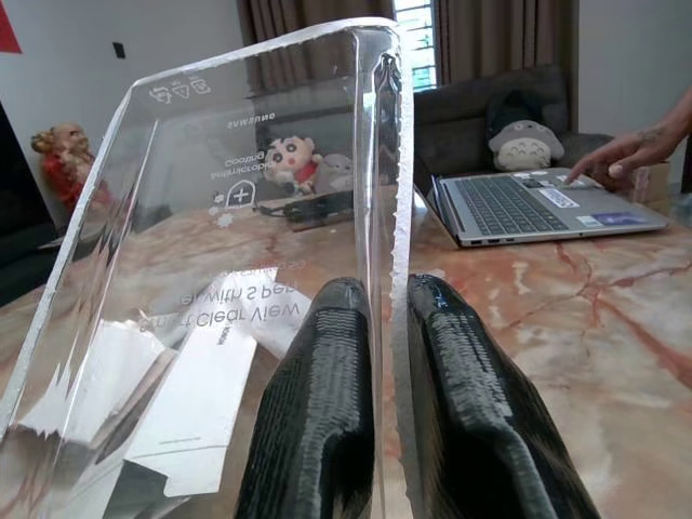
The camera sees point x=330, y=66 at a depth of 0.151 m.
The distance from the camera to point x=527, y=384 is 0.061 m.
Between point x=328, y=324 and point x=498, y=306, the object deeper in the scene is point x=498, y=306.
For point x=357, y=293 versus point x=590, y=198, the deeper object is point x=590, y=198.
From the lens, point x=258, y=313 is about 0.145 m away.
